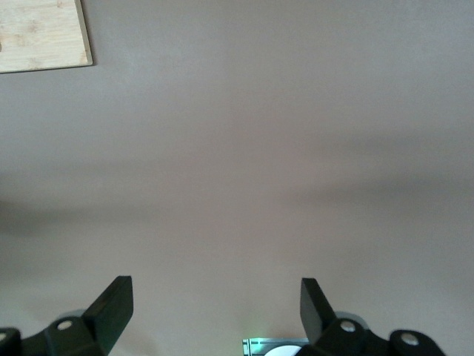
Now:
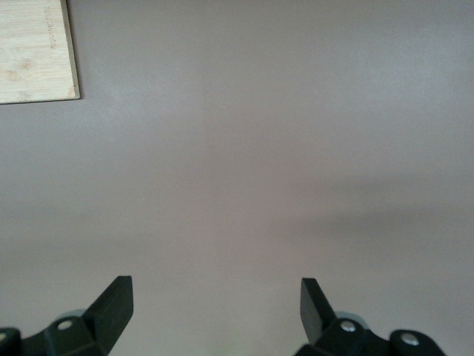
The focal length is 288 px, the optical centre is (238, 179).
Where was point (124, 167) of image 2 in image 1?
[143, 139]
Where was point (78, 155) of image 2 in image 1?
[95, 126]
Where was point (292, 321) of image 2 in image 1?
hidden
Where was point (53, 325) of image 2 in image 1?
on the gripper
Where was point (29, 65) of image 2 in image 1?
[36, 28]
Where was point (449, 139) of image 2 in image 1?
out of view
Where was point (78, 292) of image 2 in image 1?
[104, 263]
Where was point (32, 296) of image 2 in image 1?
[61, 265]
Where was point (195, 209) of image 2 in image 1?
[218, 182]
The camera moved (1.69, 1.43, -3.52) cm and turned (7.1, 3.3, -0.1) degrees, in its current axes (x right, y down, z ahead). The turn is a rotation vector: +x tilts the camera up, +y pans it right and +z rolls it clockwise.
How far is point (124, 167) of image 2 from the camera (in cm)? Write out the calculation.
Match in image 1: (143, 139)
Lens distortion: small
Corrected for the turn = (143, 139) rotated by (-7.1, -3.3, 0.1) degrees = (125, 174)
Parallax in y = 174 − 167 = 7 px, too small to triangulate
Depth ≈ 56.6 cm
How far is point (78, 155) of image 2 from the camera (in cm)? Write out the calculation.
Match in image 1: (95, 126)
Lens distortion: small
Corrected for the turn = (95, 126) rotated by (-7.1, -3.3, 0.1) degrees = (76, 161)
Parallax in y = 161 − 155 = 6 px, too small to triangulate
Depth ≈ 56.3 cm
